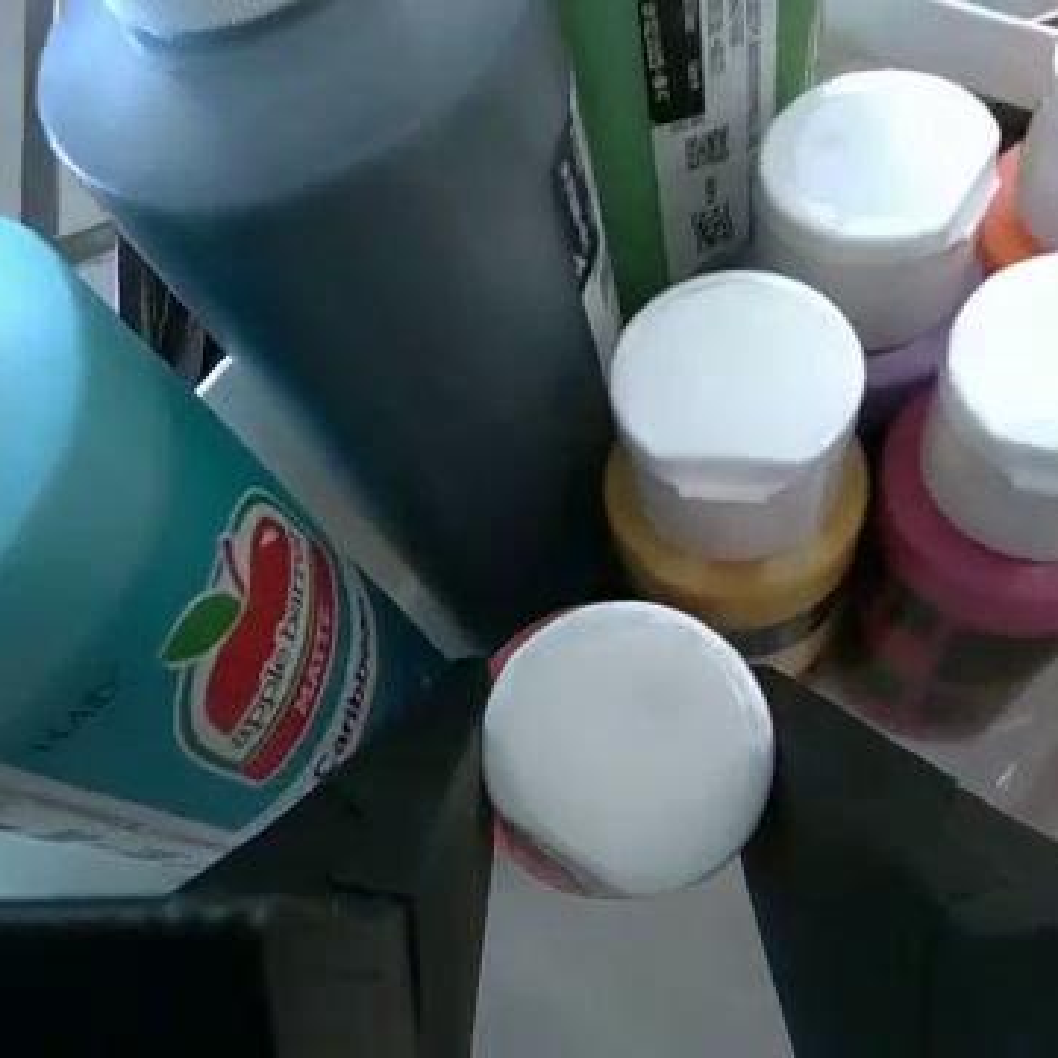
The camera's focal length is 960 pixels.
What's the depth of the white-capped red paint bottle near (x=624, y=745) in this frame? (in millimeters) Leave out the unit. 86
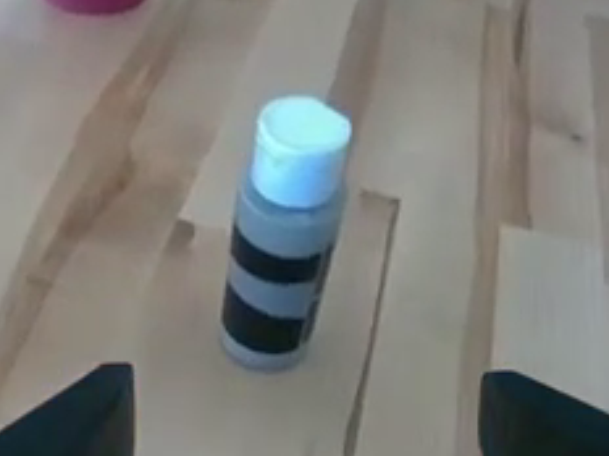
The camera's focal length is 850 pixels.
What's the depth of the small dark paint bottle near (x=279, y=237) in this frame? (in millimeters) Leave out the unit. 254
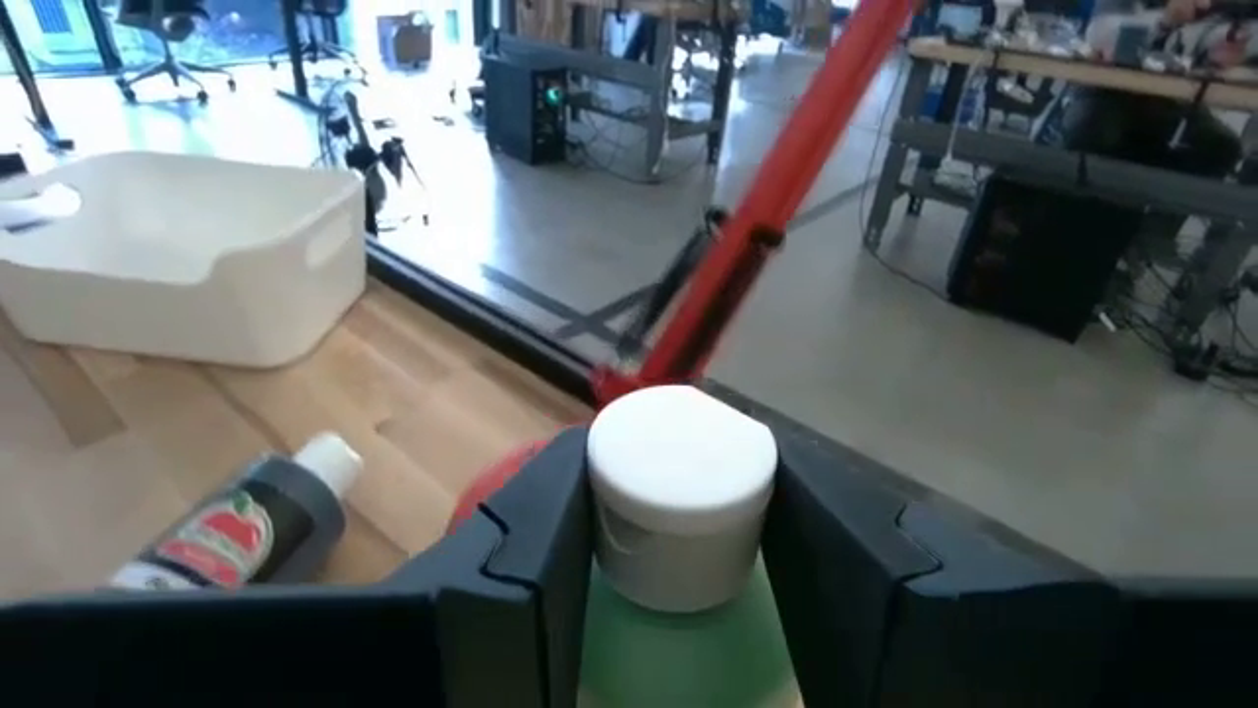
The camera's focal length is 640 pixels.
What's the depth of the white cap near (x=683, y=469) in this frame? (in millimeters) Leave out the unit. 86
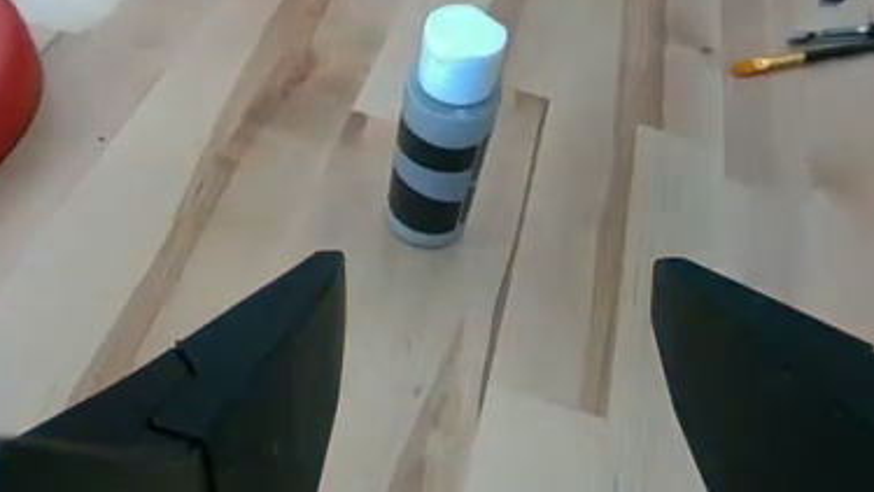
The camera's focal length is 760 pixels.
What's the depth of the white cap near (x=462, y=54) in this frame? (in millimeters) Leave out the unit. 235
